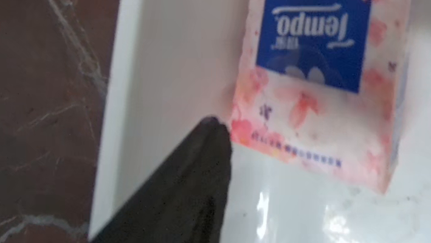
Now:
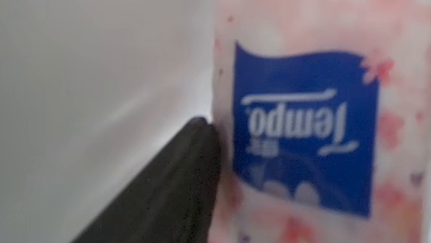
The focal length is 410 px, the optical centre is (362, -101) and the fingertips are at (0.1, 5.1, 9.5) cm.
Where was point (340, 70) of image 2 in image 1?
out of view
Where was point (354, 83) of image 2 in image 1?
out of view
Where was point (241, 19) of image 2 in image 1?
out of view
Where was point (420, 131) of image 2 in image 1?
[397, 34]
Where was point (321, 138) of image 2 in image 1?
[329, 36]
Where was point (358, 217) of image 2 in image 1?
[350, 92]
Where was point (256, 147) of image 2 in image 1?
[282, 43]
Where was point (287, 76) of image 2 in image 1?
out of view
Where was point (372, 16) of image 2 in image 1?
out of view
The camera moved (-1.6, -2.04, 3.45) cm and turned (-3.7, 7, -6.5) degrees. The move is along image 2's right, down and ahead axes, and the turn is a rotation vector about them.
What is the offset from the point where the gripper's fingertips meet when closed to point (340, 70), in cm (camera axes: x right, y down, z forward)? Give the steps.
In image 1: out of view, so can't triangulate
Estimated depth: about 8.4 cm
Right of the camera: about -0.5 cm
Down from the camera: about 3.3 cm
From the fingertips = (right, down, depth) - fingertips = (-0.5, 3.3, 8.4) - (0.1, 5.1, 9.5) = (-0.6, -1.8, -1.1) cm
Would the fingertips close on that exact spot? no
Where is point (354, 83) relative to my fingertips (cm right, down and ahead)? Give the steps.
In image 1: out of view, so can't triangulate
Estimated depth: about 8.4 cm
Right of the camera: about -0.2 cm
Down from the camera: about 3.5 cm
From the fingertips = (right, down, depth) - fingertips = (-0.2, 3.5, 8.4) - (0.1, 5.1, 9.5) = (-0.3, -1.6, -1.1) cm
Would the fingertips close on that exact spot? no
